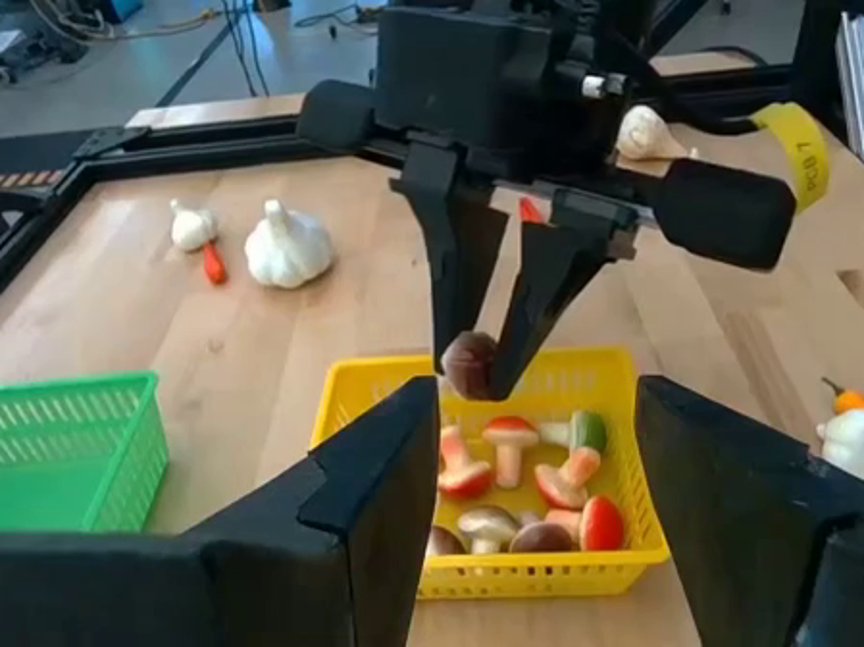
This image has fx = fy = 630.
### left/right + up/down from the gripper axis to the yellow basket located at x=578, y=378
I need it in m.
0.04 to the right, then 0.09 down

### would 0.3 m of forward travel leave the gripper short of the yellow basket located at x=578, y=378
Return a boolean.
False

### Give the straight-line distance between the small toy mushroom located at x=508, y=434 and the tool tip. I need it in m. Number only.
0.21

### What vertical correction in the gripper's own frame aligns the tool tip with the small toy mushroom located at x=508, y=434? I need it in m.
0.11 down

